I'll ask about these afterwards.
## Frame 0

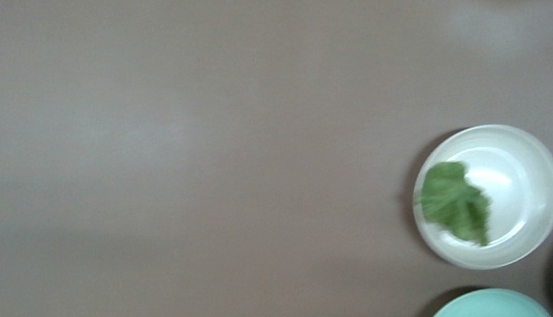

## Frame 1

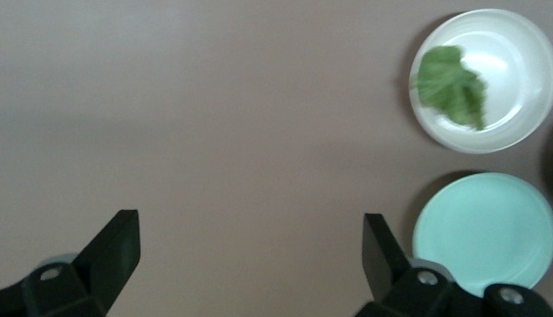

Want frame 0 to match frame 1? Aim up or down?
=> Down
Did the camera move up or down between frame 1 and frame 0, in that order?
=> Up
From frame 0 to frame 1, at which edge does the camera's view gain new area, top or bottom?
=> Bottom
